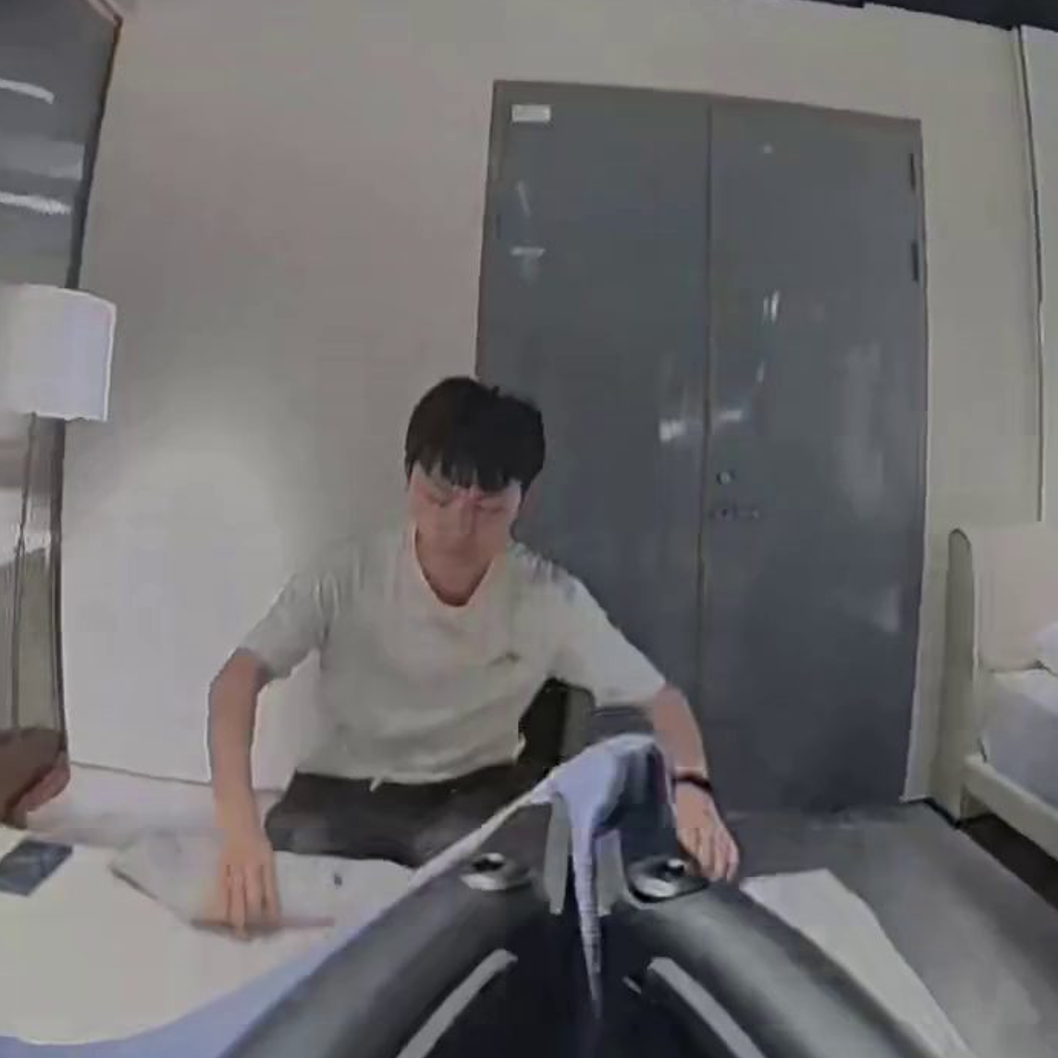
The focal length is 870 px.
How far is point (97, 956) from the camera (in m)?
0.737
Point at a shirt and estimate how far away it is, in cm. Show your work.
Position in the image: (425, 684)
Edge pixels: (395, 529), (498, 764)
Span in pixels = √((498 - 395)² + (764 - 529)²) = 257 px
Actual span ≈ 43.1 cm
Distance = focal length · actual span / span in pixels = 870 · 43.1 / 257 = 145.9 cm
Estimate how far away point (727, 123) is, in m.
2.728
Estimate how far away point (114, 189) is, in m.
2.571
